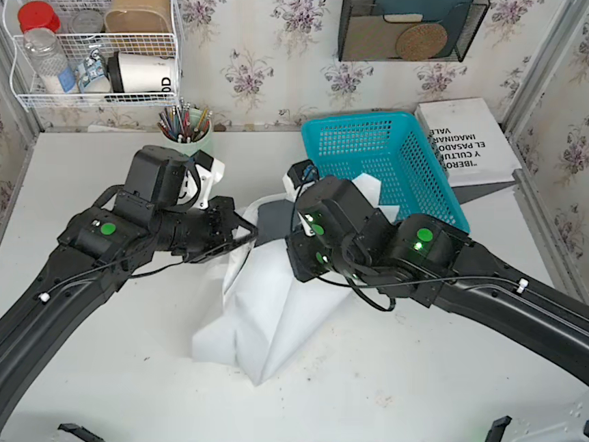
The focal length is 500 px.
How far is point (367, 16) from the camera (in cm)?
96.0
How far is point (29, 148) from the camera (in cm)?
124.2
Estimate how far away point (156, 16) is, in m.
0.90
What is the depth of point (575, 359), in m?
0.43
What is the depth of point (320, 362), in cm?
86.7
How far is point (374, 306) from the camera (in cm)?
59.1
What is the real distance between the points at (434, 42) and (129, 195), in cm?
71.4
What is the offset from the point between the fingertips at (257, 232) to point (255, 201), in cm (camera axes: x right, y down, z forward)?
-0.3, -4.4, 1.6
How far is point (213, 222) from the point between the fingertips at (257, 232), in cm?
10.1
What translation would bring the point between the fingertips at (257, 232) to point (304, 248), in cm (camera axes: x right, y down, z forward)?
5.9, 1.1, -8.9
